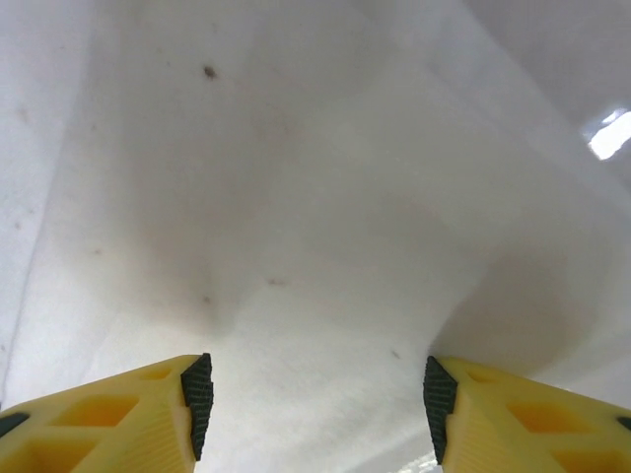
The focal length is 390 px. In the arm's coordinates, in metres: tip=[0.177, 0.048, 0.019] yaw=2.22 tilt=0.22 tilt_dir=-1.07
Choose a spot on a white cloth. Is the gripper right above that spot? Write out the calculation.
White cloth: at (331, 207)
Spot straight below the gripper: (325, 353)
Offset right in the picture ≈ 0.001 m
Offset up in the picture ≈ 0.041 m
Picture right, in the arm's axes = (cos(yaw), sin(yaw)) = (cos(2.22), sin(2.22)) = (-0.605, 0.797)
Picture up, in the arm's axes = (-sin(yaw), cos(yaw)) = (-0.797, -0.605)
Move = offset right × picture right + offset up × picture up = 0.001 × (-0.605, 0.797) + 0.041 × (-0.797, -0.605) = (-0.033, -0.024) m
Target = tip + move = (0.177, 0.048) + (-0.033, -0.024) = (0.144, 0.024) m
Length of the move = √((-0.033)² + (-0.024)²) = 0.041 m
Lined up (within 0.02 m)? 0.041 ≥ 0.02, so no
